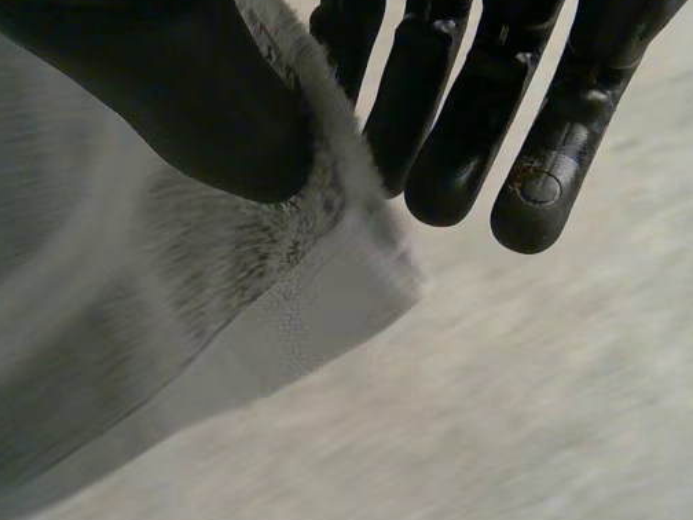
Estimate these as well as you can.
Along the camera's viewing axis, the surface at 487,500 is 615 mm out.
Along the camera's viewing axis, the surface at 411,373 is 604 mm out.
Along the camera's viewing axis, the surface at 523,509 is 621 mm out.
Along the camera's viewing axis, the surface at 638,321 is 643 mm out.
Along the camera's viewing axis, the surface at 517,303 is 623 mm out.
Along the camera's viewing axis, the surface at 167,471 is 562 mm out.
